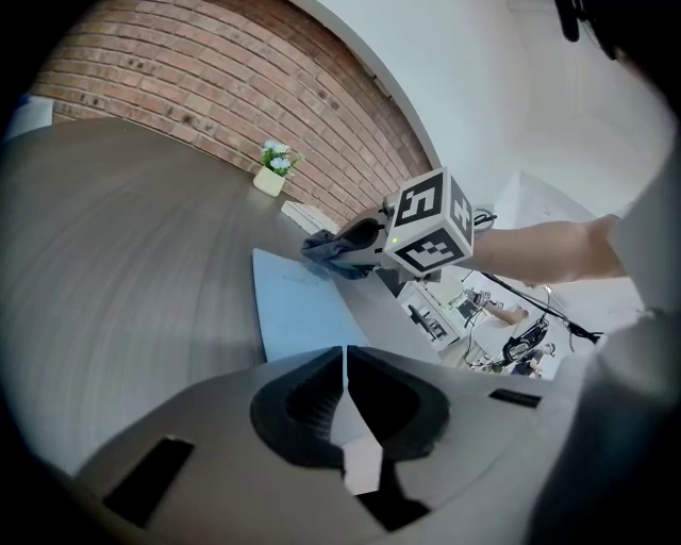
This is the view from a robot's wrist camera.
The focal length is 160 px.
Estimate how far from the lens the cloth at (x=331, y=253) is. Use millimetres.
Approx. 235 millimetres
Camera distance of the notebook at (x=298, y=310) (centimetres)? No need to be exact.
Approx. 20 centimetres
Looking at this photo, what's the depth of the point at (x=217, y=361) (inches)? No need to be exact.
Approx. 4 inches
